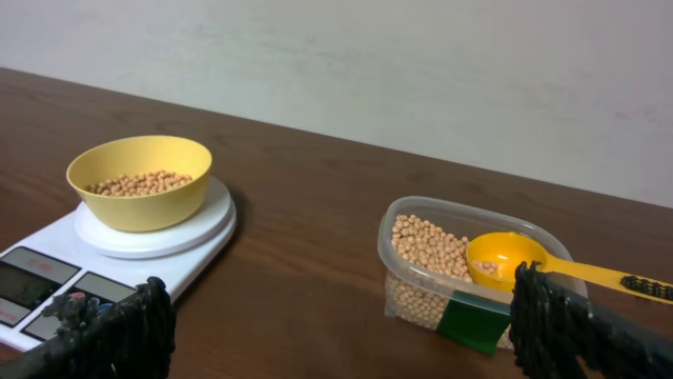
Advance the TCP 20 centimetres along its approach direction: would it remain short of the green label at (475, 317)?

Nope.

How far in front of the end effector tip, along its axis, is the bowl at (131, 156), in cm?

25.2 centimetres or so.

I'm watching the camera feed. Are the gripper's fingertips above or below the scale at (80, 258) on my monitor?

The gripper's fingertips appear below the scale at (80, 258) in the picture.

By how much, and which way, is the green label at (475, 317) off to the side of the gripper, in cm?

It comes to 10.8 centimetres right.

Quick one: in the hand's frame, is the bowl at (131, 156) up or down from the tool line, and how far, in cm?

Go 4.2 centimetres down.

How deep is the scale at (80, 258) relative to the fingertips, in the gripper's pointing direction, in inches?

6.2 inches from the fingertips.

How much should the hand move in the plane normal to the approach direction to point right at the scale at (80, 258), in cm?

Go 21.1 centimetres left and 9.9 centimetres down.

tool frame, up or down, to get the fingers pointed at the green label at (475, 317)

Go down.

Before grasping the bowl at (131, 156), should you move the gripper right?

Nope.

